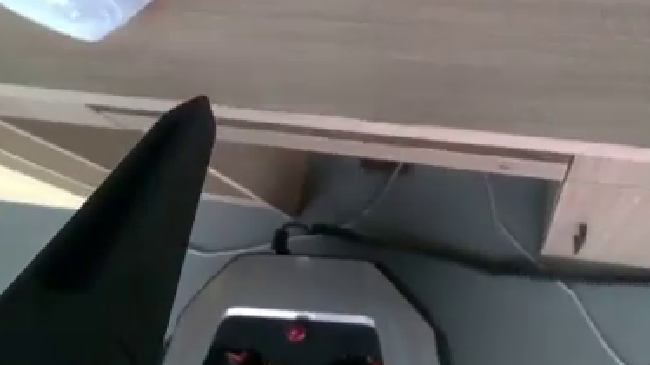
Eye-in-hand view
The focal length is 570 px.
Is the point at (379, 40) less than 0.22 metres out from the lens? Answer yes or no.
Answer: no
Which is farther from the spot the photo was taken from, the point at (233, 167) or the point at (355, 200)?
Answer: the point at (355, 200)
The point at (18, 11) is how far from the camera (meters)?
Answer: approximately 0.514 metres
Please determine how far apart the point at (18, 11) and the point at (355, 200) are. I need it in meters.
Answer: approximately 0.742 metres
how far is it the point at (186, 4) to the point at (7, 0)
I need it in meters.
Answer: approximately 0.151 metres
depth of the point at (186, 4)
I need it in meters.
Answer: approximately 0.505 metres
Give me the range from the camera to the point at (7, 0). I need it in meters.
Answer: approximately 0.509 metres
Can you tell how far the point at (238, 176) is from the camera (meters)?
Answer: approximately 0.995 metres
